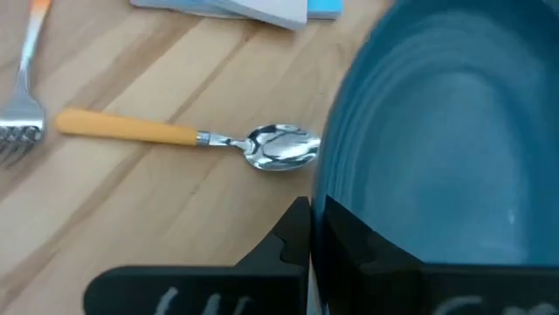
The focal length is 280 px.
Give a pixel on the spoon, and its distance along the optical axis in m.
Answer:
[175,132], 0.209 m

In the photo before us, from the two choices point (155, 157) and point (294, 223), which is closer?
point (294, 223)

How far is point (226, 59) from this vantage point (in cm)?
25.2

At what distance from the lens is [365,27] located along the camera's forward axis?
0.322 meters

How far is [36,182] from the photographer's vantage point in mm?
178

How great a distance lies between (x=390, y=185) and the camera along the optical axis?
0.452 ft

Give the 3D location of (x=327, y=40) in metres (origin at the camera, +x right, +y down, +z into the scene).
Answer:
(0.050, -0.125, 0.297)

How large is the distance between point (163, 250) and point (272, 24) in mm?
229

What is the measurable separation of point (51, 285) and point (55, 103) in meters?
0.121

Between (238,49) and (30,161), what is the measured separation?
17.8cm

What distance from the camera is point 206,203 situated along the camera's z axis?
20.3 centimetres

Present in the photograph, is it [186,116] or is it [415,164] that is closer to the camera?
[415,164]

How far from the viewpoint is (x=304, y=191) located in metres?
0.228

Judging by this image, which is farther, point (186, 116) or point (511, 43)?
point (186, 116)

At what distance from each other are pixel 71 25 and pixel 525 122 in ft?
1.073

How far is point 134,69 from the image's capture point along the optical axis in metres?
0.224

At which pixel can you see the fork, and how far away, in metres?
(24, 96), 0.194 metres

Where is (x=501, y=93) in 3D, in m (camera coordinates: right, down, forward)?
(0.129, -0.039, 0.164)

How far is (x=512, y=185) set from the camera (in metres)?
0.167
